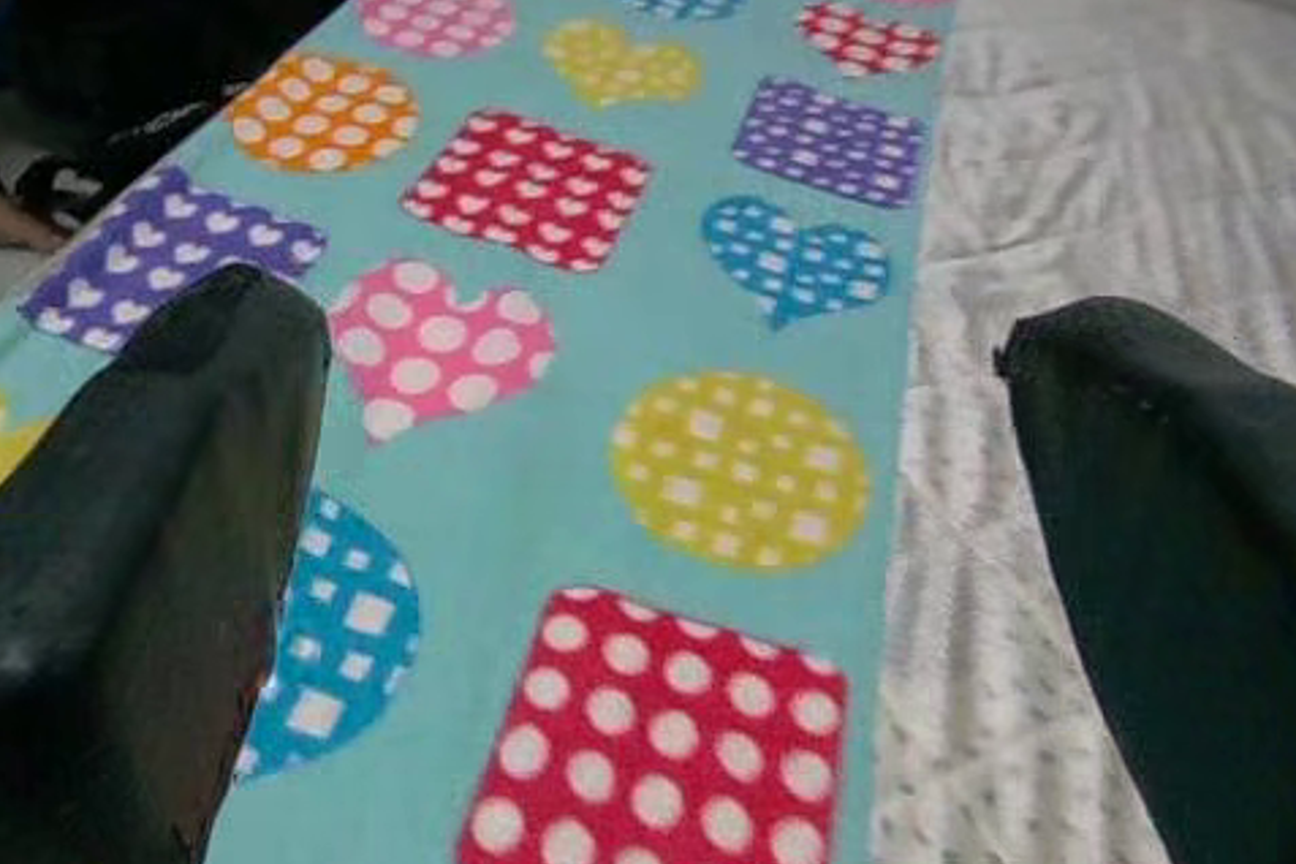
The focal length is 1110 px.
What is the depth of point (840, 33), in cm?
95.7
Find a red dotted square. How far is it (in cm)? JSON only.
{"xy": [650, 811], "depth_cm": 42.3}
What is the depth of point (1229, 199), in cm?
85.5
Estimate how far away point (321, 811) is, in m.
0.40
